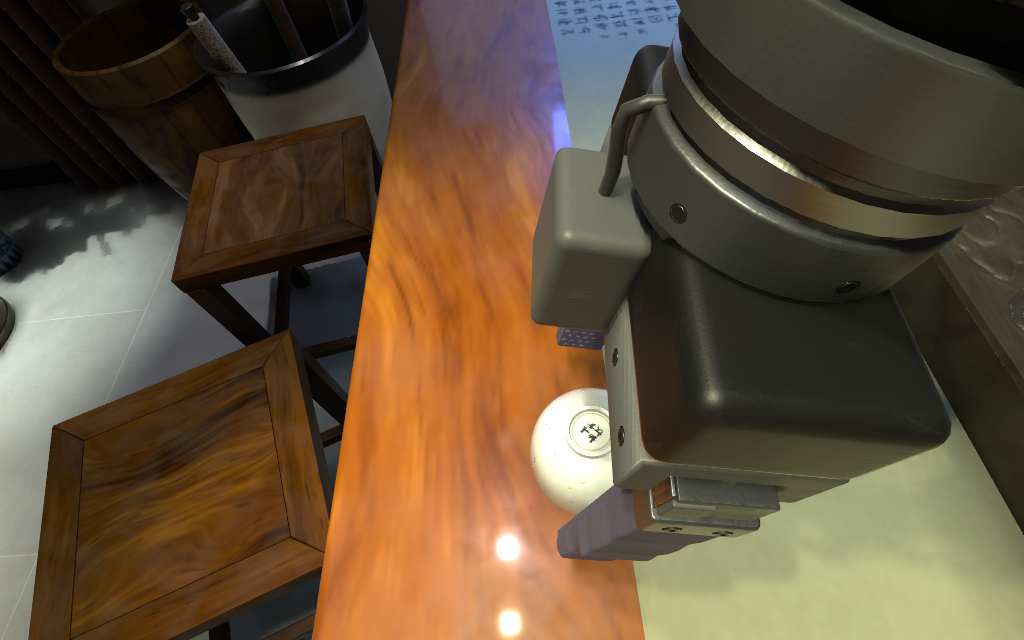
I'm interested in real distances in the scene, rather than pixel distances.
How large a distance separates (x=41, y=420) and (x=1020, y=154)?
1644mm

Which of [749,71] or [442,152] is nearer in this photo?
[749,71]

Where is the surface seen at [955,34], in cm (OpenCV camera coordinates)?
(5.1, -3.3, 5.8)

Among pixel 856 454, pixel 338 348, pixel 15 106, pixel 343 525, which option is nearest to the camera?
pixel 856 454

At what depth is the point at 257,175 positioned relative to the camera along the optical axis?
931 mm

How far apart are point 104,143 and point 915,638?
198.7 cm

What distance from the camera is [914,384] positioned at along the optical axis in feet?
0.285

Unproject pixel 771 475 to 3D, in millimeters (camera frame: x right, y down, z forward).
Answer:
(54, 33, 105)

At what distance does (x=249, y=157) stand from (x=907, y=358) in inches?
43.16

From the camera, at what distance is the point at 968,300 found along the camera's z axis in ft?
0.790

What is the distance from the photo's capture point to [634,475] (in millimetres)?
108

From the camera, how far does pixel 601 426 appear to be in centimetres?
23.9

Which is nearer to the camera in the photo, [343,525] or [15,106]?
[343,525]

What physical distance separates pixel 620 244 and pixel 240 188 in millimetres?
988

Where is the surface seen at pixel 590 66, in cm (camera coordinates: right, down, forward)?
(7.2, -23.2, 45.7)

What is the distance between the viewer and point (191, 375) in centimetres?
70.1

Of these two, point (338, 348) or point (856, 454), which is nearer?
point (856, 454)

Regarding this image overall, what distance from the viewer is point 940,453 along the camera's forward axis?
244 millimetres

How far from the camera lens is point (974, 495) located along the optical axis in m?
0.233

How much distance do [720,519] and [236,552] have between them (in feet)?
2.002

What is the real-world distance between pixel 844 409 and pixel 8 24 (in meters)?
1.880

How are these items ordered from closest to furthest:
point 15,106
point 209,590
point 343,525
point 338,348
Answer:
point 343,525
point 209,590
point 338,348
point 15,106

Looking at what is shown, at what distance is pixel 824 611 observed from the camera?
215 mm
